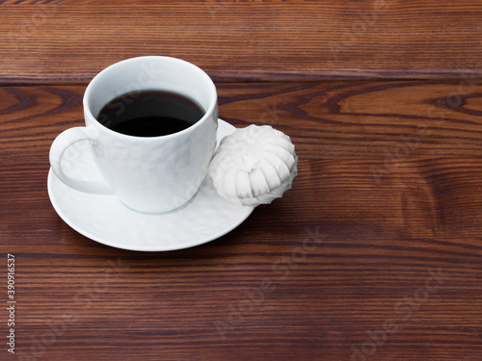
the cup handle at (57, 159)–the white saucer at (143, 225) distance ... 75 millimetres
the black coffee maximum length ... 74 millimetres
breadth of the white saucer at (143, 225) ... 131 millimetres
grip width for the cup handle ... 32 millimetres
